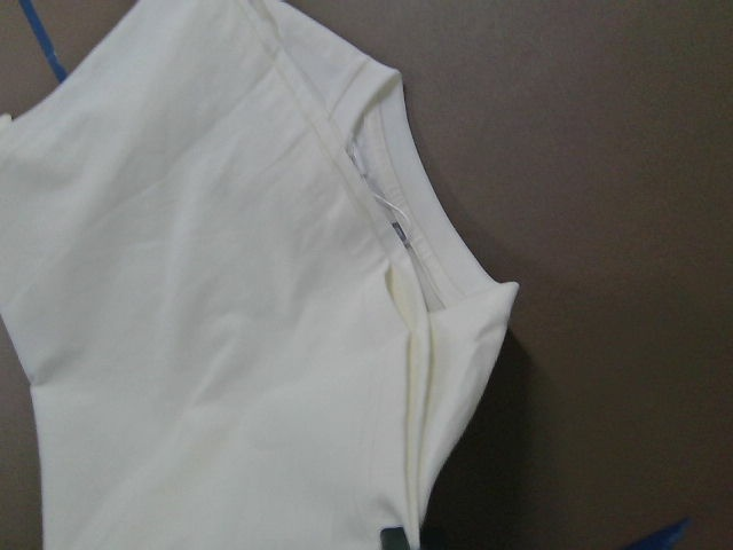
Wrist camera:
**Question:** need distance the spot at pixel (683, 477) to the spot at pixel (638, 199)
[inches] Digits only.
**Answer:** 5.6

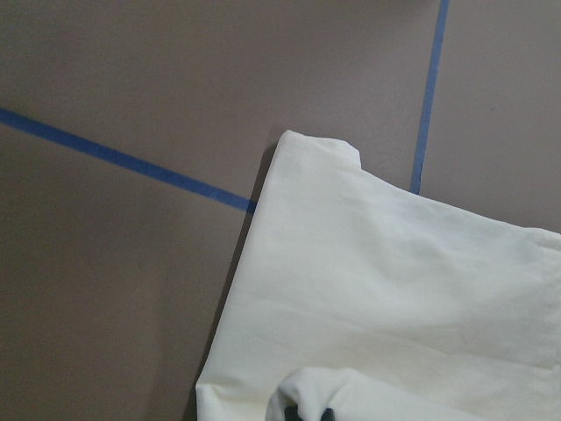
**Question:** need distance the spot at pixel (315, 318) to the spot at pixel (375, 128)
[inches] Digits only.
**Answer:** 6.9

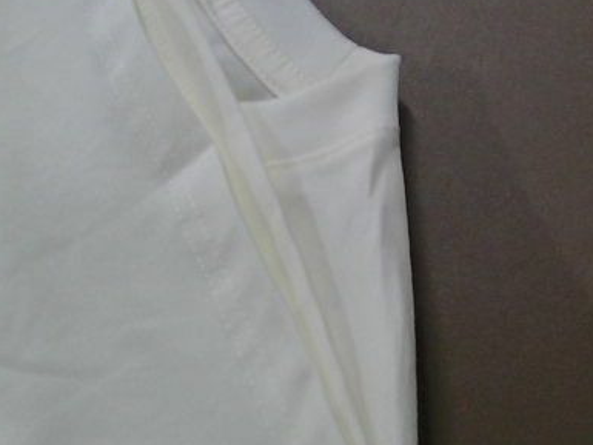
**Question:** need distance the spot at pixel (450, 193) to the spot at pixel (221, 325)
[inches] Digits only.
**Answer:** 3.1

